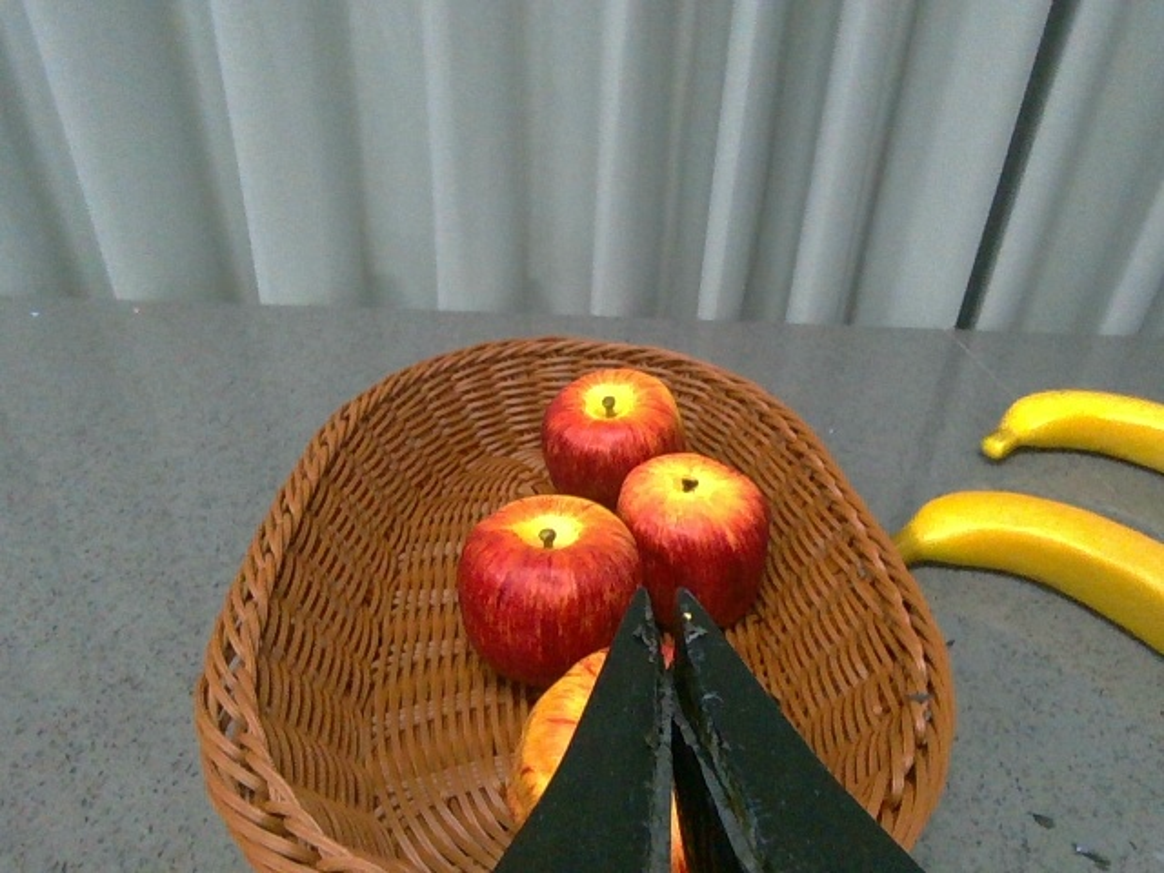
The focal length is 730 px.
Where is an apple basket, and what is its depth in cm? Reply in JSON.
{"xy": [357, 732], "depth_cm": 25.8}
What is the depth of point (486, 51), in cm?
56.8
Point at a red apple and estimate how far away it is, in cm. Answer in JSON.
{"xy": [697, 517], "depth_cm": 28.7}
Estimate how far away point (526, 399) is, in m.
0.432
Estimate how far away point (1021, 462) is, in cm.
46.7
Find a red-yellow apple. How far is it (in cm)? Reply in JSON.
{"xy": [551, 722], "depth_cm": 18.8}
